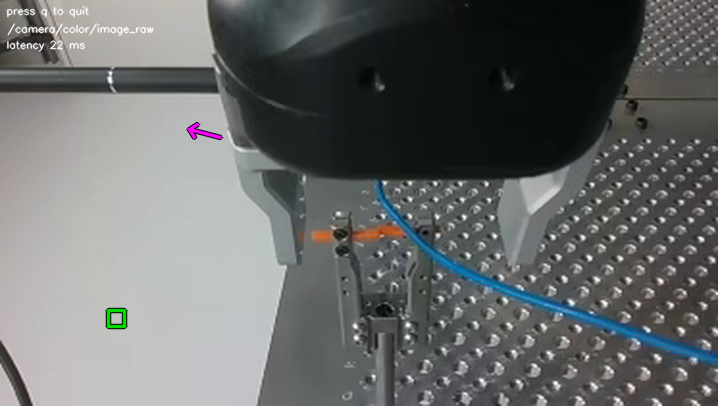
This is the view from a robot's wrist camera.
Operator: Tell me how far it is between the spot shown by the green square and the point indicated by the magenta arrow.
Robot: Approximately 0.744 m.
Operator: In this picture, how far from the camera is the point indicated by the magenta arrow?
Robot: Approximately 1.861 m.
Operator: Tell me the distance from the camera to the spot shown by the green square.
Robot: Approximately 1.300 m.
